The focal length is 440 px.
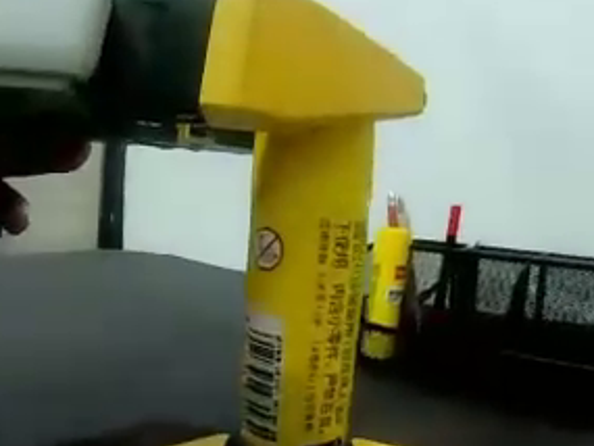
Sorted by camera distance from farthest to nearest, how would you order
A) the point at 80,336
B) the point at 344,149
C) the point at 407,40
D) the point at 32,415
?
the point at 407,40, the point at 80,336, the point at 32,415, the point at 344,149

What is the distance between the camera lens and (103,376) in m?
0.273

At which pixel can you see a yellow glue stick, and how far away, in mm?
[303, 321], 106 mm

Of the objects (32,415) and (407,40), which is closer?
(32,415)

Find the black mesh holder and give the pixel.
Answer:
[520, 309]

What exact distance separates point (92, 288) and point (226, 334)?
0.812 ft

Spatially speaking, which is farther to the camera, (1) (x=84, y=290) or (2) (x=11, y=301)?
(1) (x=84, y=290)

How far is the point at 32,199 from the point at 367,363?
2.845 ft

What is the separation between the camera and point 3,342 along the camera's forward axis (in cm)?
29.9

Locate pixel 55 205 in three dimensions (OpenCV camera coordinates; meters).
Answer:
(-0.567, -0.045, 0.931)

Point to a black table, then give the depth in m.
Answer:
[11,365], 0.259 m

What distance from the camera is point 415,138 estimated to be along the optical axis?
0.620m

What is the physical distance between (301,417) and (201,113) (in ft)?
0.262

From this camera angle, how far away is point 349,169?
0.103m

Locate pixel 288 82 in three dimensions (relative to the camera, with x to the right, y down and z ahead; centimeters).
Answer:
(-0.1, -2.5, 7.6)

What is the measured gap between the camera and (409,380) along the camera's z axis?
1.018ft

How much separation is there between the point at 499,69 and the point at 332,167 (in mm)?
556

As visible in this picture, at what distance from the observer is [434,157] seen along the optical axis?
1.979 ft

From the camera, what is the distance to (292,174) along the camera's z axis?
0.335ft

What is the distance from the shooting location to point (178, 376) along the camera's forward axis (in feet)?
0.964
